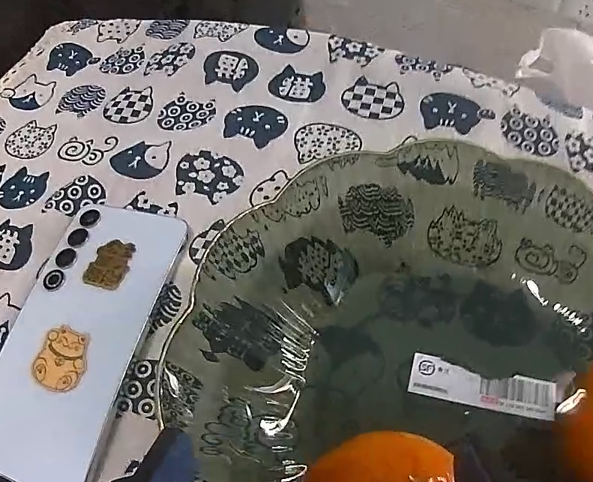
* **camera depth of point (285, 21):** 746 mm
* **point (15, 67) depth estimate:** 331 mm
* **depth difference (point (184, 223) farther than point (150, 404)):** 57 mm
